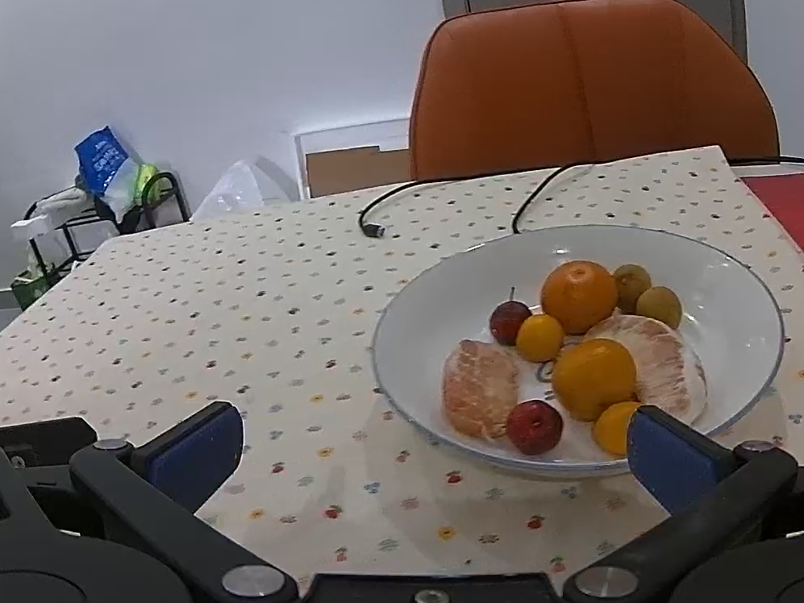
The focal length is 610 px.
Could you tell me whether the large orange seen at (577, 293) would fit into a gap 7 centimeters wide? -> Yep
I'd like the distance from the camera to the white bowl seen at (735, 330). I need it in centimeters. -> 28.2 centimeters
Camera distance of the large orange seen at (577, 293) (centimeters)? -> 31.9 centimeters
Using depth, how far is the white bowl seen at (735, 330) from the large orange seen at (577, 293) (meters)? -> 0.088 meters
